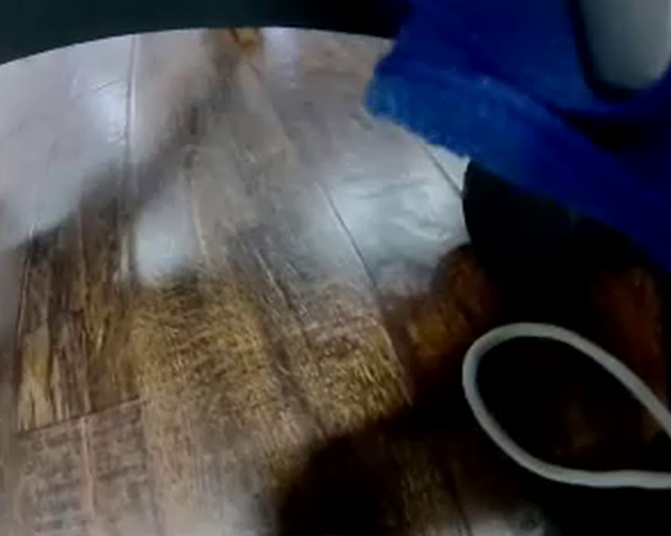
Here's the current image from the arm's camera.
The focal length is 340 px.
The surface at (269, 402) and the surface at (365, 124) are 17.5 cm apart.
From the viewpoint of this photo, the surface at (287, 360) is 12.3 cm away.
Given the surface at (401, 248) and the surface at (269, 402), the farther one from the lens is the surface at (401, 248).
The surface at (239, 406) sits 11.2 cm from the camera.
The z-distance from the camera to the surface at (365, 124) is 21.7 cm.
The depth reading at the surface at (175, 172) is 19.3 cm.
